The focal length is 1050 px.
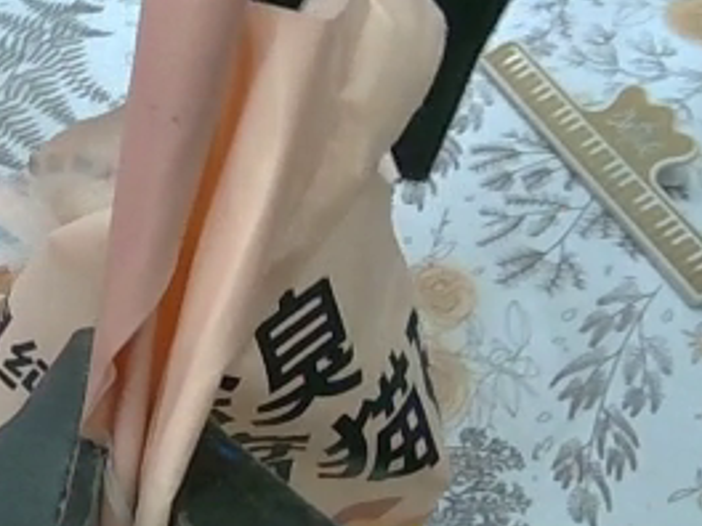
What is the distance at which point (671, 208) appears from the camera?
0.45 metres

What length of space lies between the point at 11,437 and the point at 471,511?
28.2 cm

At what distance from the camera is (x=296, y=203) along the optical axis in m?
0.10

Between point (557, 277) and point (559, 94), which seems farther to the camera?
point (559, 94)

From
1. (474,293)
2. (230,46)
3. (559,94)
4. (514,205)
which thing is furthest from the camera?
(559,94)

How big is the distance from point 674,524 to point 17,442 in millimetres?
314

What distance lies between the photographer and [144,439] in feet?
0.30

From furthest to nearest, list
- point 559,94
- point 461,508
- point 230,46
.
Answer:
point 559,94 → point 461,508 → point 230,46

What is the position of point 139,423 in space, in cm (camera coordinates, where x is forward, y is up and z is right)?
(9.1, -1.4, -1.9)

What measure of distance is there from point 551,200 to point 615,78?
0.09 meters

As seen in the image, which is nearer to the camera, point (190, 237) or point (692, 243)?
point (190, 237)

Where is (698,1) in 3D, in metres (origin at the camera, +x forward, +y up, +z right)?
(0.548, 0.128, 0.166)

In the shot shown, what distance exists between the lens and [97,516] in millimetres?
91

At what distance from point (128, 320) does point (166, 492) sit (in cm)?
1.5

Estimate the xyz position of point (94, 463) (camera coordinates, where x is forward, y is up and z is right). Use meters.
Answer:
(0.096, -0.019, -0.024)

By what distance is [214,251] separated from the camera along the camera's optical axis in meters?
0.09

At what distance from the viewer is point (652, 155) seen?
0.46 metres

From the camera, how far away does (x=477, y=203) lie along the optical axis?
44.9cm

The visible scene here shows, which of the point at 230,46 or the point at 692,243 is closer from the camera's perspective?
the point at 230,46

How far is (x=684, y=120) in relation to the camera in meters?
0.49

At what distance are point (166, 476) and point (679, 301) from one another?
0.37 m

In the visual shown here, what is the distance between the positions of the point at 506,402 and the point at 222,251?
1.030ft

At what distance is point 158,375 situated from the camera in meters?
0.09
